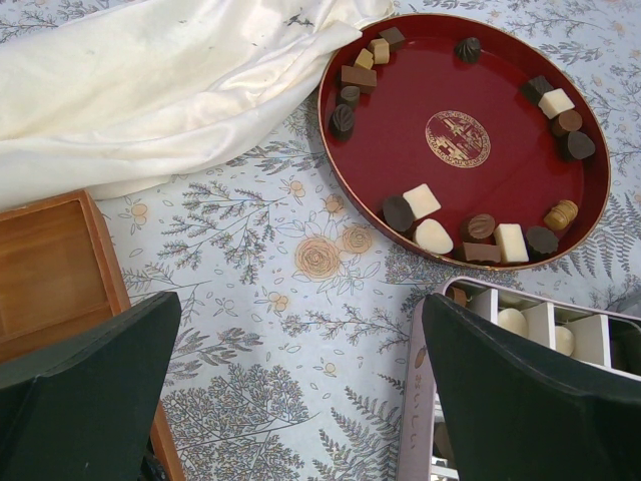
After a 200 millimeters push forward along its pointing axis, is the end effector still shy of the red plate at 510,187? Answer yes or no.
yes
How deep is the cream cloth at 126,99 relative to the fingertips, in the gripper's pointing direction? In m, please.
0.251 meters
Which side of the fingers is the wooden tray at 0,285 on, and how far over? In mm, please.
229 millimeters left
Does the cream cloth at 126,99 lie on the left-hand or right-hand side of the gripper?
left
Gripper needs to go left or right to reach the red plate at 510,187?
right
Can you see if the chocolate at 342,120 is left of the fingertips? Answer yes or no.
no
